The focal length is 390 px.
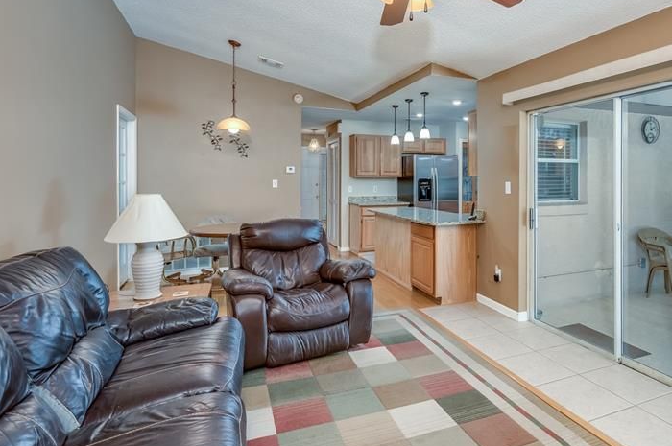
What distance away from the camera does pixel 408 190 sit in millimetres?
7511

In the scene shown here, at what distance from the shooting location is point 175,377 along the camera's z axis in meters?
1.80

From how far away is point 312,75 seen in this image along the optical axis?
5178 mm

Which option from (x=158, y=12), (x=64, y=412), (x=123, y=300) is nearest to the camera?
(x=64, y=412)

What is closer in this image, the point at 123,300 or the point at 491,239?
the point at 123,300

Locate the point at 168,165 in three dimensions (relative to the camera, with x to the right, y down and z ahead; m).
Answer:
(-2.18, -0.80, 5.44)

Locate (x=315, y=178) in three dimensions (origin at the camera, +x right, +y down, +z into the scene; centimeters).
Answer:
(-44, -111, 951)

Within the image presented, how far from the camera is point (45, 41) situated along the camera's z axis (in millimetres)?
2456

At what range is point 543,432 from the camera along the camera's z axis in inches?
80.2

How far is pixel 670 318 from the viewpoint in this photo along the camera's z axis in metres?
2.52

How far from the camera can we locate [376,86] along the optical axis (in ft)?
16.8

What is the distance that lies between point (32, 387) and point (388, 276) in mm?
4188

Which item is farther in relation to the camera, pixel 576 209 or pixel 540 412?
pixel 576 209

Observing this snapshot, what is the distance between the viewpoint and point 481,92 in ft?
13.0

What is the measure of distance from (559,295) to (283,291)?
8.10 feet

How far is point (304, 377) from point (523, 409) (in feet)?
4.58

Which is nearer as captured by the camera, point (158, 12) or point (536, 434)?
point (536, 434)

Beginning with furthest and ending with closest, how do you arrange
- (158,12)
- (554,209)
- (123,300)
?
(158,12) > (554,209) > (123,300)

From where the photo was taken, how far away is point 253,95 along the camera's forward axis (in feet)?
18.7

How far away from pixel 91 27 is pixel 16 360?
293cm

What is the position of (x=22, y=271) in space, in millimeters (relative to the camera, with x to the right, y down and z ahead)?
(-1229, 182, 1730)

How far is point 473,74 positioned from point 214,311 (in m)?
3.32

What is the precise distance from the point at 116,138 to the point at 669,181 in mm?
4867
